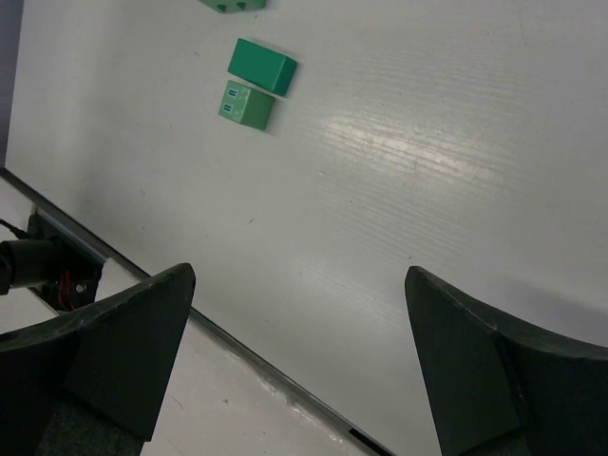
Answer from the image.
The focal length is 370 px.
The green block at pixel column 262, row 66 — how wide is it in reality? Answer: 2.9 centimetres.
From the camera, how far is the green block at pixel column 262, row 66? Answer: 30.2 centimetres.
